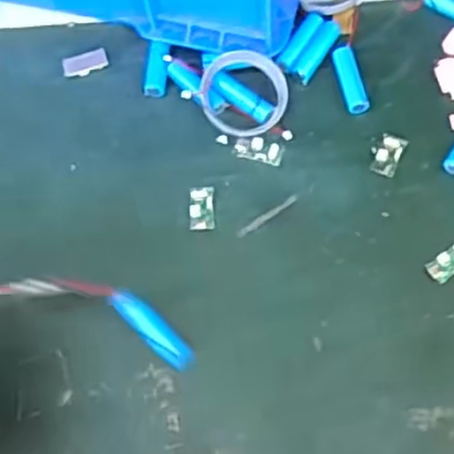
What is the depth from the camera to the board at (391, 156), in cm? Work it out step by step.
Edges: (395, 135), (377, 174)
Actual size across the view: about 2.9 cm
Size in the image = sqrt((395 - 377)^2 + (174 - 135)^2) = 43 px
Focal length: about 690 px
Distance from the camera = focal length * actual size / size in the image = 690 * 2.9 / 43 = 46.5 cm
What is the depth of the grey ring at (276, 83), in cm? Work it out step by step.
Edges: (198, 94), (288, 94)
Actual size across the view: about 6.2 cm
Size in the image = 288 - 198 = 90 px
Distance from the camera = focal length * actual size / size in the image = 690 * 6.2 / 90 = 47.5 cm
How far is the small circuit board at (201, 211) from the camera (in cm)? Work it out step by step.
Edges: (201, 187), (202, 231)
Actual size across the view: about 2.9 cm
Size in the image = sqrt((202 - 201)^2 + (231 - 187)^2) = 44 px
Distance from the camera = focal length * actual size / size in the image = 690 * 2.9 / 44 = 45.5 cm
